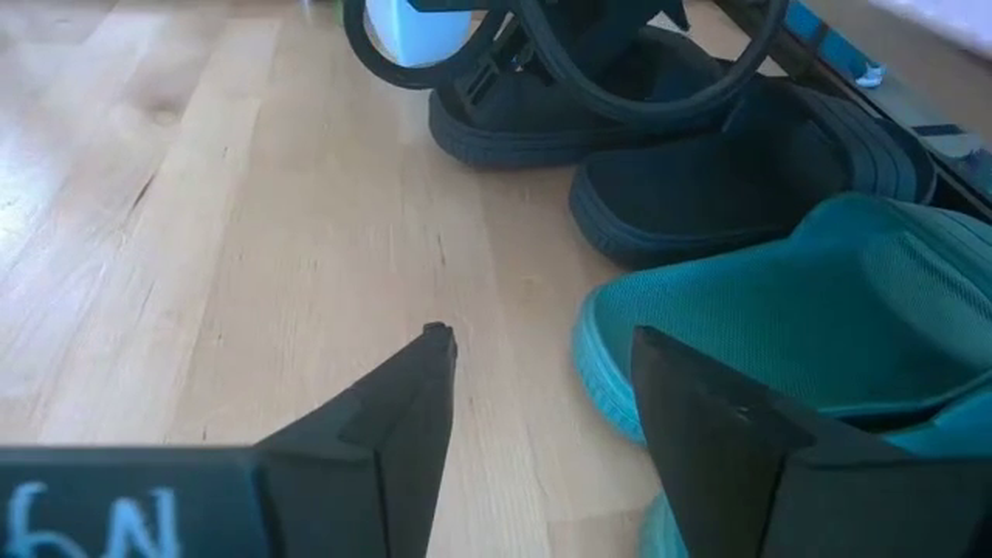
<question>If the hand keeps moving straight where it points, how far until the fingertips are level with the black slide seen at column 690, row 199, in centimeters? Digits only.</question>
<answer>16.4</answer>
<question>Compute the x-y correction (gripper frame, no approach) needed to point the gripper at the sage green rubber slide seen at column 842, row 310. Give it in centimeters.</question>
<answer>15.1 to the right, then 4.0 down</answer>
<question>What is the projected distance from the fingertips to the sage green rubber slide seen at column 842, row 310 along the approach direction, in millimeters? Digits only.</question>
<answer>115</answer>
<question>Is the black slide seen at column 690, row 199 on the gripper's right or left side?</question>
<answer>right</answer>
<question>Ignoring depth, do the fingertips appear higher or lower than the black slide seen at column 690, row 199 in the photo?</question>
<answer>lower</answer>
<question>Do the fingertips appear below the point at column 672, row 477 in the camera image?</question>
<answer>no</answer>
